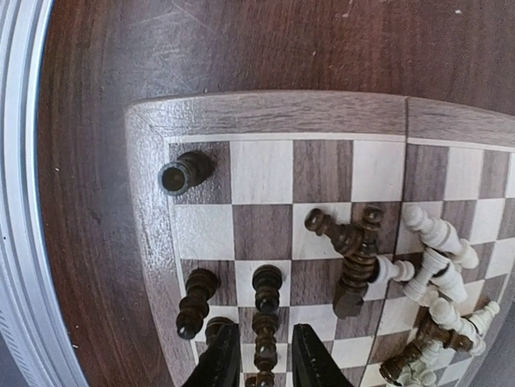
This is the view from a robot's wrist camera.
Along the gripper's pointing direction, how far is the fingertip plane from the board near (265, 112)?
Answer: Around 64 mm
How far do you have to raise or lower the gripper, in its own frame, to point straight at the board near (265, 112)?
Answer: 71 mm up
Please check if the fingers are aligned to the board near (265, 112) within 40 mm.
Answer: No
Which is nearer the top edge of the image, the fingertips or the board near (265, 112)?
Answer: The board near (265, 112)
